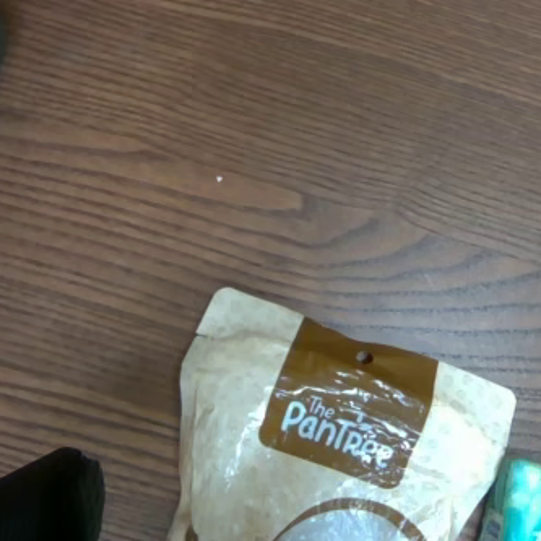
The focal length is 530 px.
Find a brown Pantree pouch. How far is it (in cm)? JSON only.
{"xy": [345, 432], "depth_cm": 23.0}
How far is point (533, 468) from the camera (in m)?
0.236
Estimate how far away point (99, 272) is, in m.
0.256
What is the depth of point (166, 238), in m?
0.262
